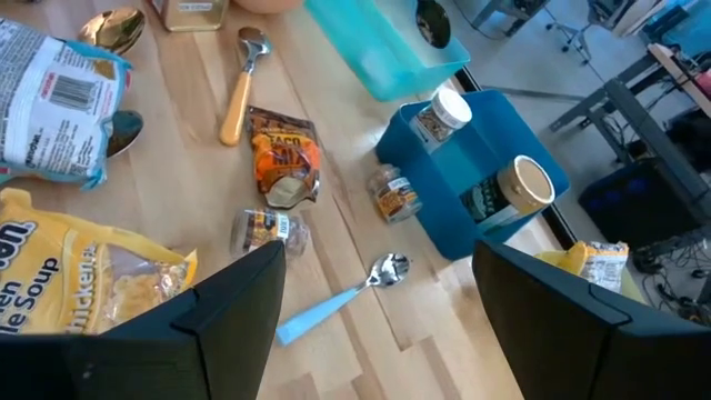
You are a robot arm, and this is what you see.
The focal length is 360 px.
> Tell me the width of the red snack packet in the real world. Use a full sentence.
The estimated width of the red snack packet is 0.07 m.
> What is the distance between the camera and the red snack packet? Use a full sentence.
From the viewpoint of this photo, the red snack packet is 0.34 m away.
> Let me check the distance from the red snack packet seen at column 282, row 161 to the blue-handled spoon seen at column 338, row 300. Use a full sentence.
The distance of the red snack packet from the blue-handled spoon is about 0.14 m.
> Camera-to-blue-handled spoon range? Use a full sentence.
In camera coordinates, the blue-handled spoon has a depth of 0.32 m.
